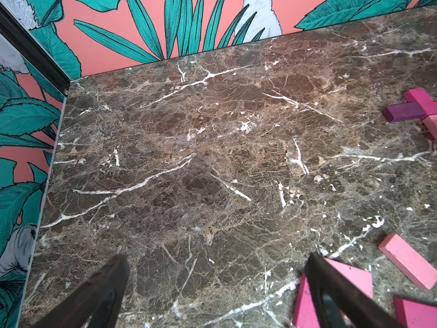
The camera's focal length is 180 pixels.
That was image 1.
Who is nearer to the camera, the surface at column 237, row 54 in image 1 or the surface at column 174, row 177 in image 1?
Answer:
The surface at column 174, row 177 in image 1.
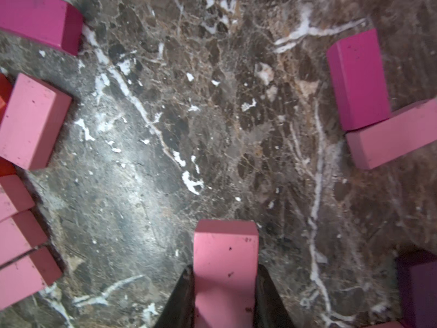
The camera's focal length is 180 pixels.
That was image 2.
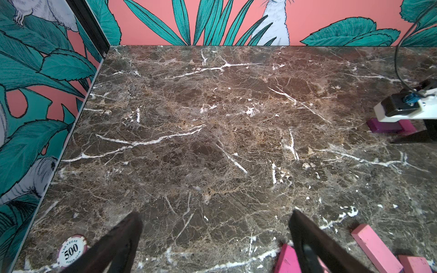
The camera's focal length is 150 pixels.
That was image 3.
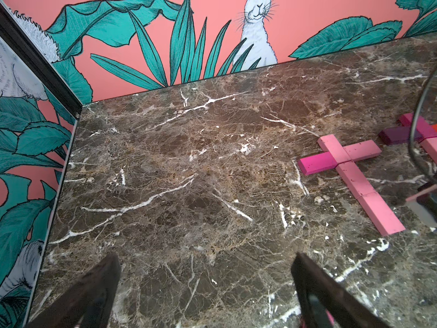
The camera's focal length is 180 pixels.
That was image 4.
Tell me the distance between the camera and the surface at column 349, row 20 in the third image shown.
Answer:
48.4 cm.
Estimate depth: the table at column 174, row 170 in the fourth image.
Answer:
37.8 cm.
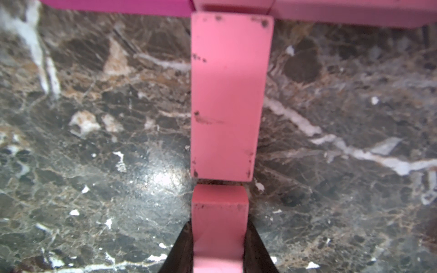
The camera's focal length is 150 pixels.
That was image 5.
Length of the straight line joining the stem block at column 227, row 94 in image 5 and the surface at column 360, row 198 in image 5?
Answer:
9.6 cm.
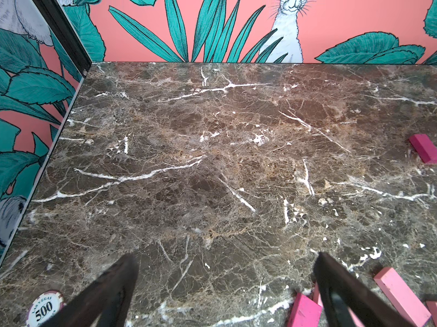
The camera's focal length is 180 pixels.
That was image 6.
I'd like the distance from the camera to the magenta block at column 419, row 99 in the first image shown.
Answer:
36.1 cm.
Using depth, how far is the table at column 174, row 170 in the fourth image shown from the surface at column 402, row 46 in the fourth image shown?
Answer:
71.0 cm.
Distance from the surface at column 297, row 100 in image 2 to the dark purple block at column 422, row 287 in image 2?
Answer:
18.1 cm.
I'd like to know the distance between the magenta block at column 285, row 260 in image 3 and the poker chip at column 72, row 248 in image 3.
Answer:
32.6 cm.
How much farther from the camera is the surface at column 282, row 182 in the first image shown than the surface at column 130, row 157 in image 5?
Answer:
23.9 cm.
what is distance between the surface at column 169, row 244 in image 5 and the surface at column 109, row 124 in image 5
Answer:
8.1 cm.
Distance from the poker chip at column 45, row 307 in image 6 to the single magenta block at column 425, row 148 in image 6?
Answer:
68.6 cm.
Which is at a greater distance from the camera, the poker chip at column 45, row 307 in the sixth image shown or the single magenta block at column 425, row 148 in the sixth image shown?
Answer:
The single magenta block.
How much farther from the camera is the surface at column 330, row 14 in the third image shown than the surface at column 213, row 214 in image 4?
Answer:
13.7 cm.
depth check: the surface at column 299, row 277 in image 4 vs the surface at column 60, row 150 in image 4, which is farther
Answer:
The surface at column 60, row 150 in image 4.
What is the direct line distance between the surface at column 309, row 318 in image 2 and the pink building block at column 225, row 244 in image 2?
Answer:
16.0 cm.
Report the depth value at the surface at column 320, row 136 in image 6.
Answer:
38.9 cm.
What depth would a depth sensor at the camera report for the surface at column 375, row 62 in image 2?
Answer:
13.1 cm.
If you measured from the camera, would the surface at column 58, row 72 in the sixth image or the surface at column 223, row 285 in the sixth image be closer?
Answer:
The surface at column 223, row 285 in the sixth image.
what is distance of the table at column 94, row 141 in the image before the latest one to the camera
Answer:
8.4 cm.
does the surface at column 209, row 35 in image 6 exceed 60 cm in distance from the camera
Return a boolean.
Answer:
False
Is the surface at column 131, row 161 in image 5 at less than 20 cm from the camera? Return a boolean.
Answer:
True
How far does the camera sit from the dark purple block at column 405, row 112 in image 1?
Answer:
35.3 cm.
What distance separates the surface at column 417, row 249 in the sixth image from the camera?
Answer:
28.9 cm.
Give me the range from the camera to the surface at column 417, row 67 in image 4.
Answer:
50.3 cm.
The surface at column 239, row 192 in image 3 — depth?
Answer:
28.5 cm.
